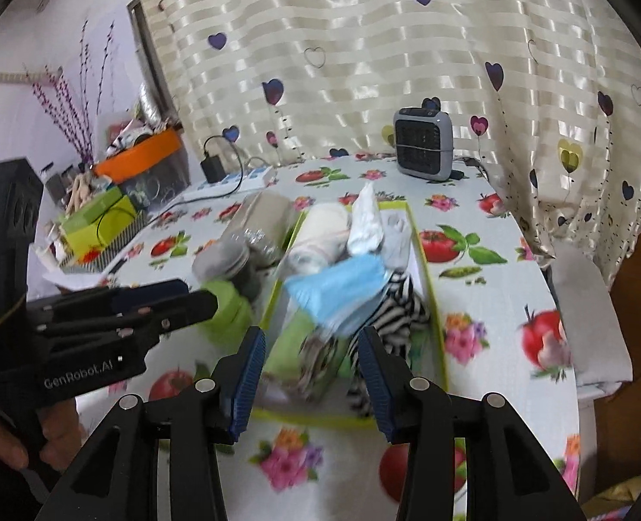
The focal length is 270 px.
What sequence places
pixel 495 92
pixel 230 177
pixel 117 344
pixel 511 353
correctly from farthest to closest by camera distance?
pixel 230 177 → pixel 495 92 → pixel 511 353 → pixel 117 344

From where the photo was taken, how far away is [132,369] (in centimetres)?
8.1

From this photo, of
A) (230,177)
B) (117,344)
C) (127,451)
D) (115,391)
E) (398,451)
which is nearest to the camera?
(127,451)

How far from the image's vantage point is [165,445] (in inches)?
6.87

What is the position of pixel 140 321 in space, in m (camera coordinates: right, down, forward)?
(-0.085, 0.029, 0.102)

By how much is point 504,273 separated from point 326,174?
1.390 ft

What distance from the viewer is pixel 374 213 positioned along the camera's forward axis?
9.73 inches

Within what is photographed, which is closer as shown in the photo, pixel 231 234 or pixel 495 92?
pixel 231 234

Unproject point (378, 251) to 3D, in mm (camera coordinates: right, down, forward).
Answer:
(57, -8, 254)

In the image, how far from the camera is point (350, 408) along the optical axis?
187 millimetres

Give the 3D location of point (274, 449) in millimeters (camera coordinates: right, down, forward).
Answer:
(-35, 151, 171)

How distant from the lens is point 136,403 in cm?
5.9

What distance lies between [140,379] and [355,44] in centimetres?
70.7

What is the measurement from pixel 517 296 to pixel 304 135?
57.4cm

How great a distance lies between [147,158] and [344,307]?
2.300 feet

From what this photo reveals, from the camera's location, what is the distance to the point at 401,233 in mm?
278

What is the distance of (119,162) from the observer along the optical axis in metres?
0.556

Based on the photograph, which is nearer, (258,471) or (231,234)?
(258,471)

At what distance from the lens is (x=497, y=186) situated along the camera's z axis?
1.792 ft

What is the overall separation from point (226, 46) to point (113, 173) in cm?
48.9

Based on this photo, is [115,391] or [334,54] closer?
[115,391]

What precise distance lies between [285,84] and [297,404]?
61.0 cm

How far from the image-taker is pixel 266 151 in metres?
0.671
